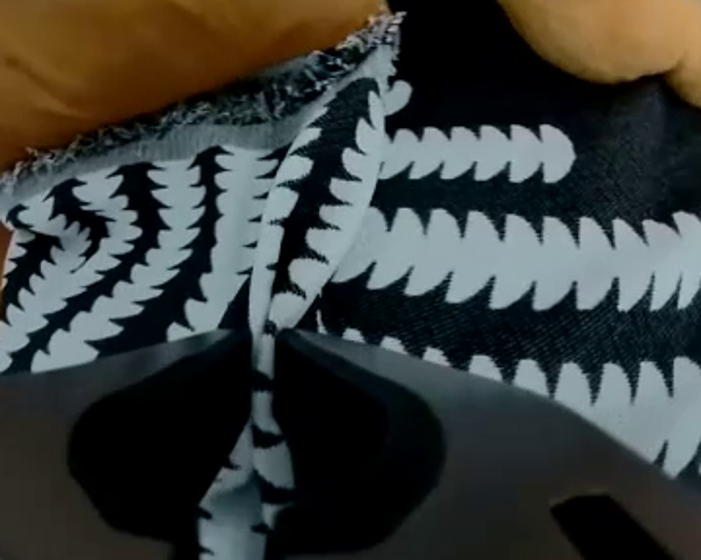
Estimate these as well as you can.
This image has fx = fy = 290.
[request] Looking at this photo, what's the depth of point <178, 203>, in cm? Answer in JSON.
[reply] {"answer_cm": 15.6}
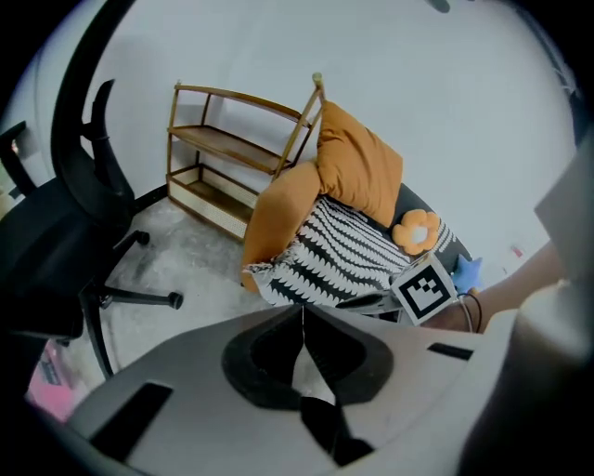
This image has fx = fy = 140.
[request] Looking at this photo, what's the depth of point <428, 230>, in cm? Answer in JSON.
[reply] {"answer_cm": 67.0}
